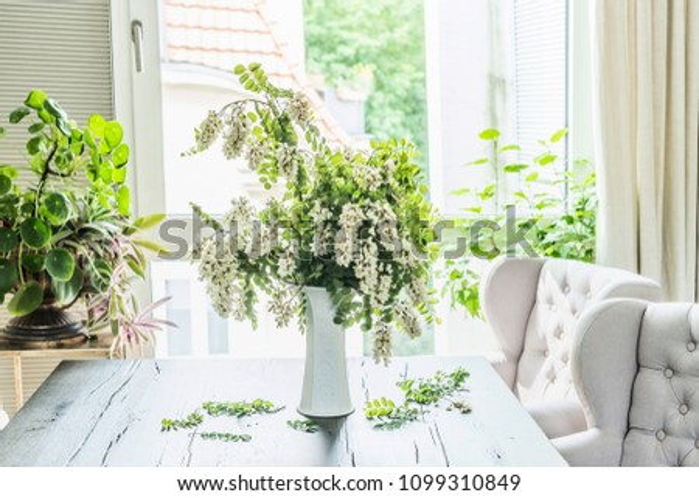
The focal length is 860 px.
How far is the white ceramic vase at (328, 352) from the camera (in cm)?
166.5
